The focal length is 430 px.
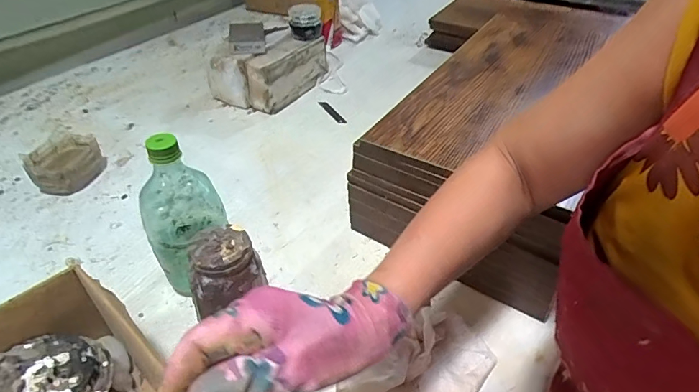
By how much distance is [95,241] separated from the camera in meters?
0.605

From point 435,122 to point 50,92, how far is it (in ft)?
2.850

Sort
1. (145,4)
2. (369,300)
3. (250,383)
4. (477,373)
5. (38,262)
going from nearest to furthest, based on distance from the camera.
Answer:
(250,383), (369,300), (477,373), (38,262), (145,4)

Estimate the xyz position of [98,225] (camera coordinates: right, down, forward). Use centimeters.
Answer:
(-36.6, 4.3, 62.9)

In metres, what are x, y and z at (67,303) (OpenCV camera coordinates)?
(-0.266, 0.102, 0.407)

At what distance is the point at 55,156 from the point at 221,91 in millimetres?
331

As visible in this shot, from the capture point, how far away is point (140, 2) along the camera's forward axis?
3.746 ft

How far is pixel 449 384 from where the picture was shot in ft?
1.463

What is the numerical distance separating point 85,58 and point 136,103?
1.238ft

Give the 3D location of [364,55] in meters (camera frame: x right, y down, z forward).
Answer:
(0.038, -0.365, 1.119)

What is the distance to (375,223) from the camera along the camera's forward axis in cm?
57.9

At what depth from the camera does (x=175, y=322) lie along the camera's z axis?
1.650ft

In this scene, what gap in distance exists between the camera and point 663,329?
0.186 meters

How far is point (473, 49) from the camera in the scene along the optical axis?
0.741m

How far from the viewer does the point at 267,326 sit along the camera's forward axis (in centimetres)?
23.3

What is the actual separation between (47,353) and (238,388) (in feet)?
0.874

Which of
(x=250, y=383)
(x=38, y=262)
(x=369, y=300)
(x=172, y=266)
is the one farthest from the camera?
(x=38, y=262)

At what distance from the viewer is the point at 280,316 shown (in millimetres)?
237

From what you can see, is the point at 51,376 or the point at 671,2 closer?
the point at 671,2

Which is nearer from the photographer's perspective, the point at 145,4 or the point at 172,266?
the point at 172,266

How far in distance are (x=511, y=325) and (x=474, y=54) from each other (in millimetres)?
445

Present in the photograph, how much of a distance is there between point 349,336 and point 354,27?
108.1 cm
